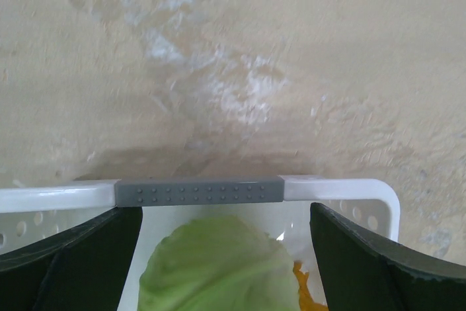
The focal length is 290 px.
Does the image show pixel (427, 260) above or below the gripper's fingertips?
Below.
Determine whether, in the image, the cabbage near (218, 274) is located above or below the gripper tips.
Below.
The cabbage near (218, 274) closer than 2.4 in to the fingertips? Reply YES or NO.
YES.
